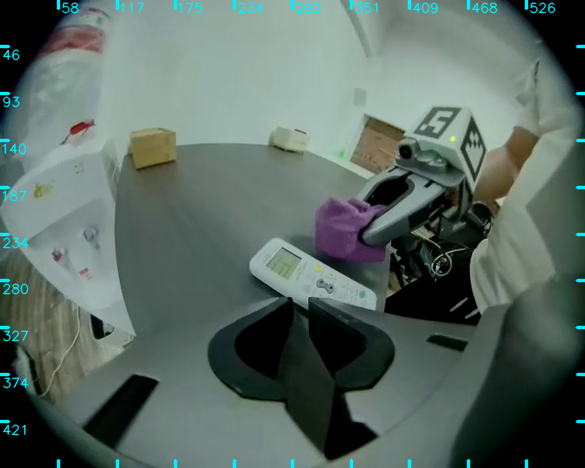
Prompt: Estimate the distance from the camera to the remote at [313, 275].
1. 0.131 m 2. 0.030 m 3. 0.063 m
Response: 1

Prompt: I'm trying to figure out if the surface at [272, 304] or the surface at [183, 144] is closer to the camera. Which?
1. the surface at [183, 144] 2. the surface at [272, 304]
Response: 2

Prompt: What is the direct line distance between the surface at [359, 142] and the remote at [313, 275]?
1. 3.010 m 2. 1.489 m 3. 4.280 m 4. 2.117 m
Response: 4

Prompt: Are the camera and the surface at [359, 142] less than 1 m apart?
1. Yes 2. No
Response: 2

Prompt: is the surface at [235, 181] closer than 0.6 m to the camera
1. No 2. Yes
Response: 2

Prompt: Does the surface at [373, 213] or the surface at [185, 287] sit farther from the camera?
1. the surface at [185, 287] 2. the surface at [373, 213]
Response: 2

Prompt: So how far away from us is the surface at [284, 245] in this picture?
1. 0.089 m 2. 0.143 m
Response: 2

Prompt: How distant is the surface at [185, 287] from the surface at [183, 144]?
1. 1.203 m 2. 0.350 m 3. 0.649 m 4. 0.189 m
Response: 3

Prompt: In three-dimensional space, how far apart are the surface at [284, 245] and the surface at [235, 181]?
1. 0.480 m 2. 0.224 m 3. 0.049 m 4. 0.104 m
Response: 2

